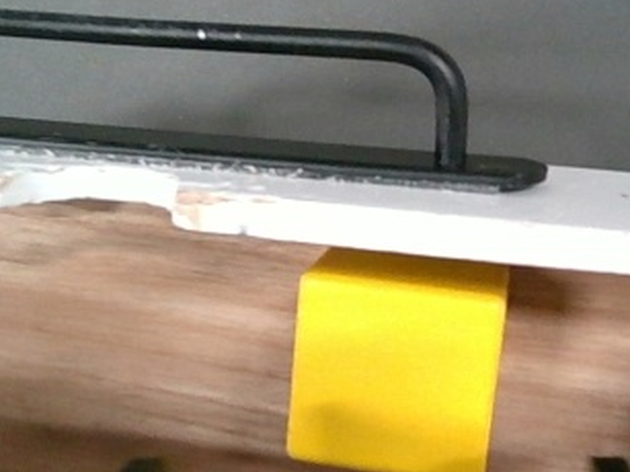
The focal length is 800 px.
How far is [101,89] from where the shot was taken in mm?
370

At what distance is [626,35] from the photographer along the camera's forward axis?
0.312m

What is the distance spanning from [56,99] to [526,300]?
24.9cm

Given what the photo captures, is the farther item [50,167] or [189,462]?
[189,462]

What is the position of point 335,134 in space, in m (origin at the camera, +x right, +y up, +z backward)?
(0.010, 0.045, -0.350)

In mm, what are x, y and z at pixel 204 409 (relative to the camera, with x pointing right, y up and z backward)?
(-33, -53, -252)

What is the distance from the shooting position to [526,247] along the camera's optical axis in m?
0.155

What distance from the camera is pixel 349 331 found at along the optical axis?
0.186 metres

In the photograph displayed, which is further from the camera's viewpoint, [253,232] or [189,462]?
[189,462]

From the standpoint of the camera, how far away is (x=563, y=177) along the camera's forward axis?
0.207m

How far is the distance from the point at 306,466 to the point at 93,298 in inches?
3.28

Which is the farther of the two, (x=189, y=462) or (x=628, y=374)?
(x=189, y=462)

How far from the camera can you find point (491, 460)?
231 mm

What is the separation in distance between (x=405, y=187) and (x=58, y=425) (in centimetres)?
15.0

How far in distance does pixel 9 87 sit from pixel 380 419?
0.886 ft

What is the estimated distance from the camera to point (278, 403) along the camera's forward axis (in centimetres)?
24.5

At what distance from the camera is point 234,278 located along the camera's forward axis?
242 millimetres

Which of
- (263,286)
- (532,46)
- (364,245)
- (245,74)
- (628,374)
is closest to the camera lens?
(364,245)

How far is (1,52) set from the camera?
0.377m

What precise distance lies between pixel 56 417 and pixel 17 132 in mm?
100

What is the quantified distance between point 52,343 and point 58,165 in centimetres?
8.8

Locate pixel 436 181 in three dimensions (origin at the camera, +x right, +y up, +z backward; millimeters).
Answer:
(29, 13, -185)

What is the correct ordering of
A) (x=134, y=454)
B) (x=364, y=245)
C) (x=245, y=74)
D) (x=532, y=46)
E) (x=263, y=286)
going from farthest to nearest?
(x=245, y=74) → (x=532, y=46) → (x=134, y=454) → (x=263, y=286) → (x=364, y=245)
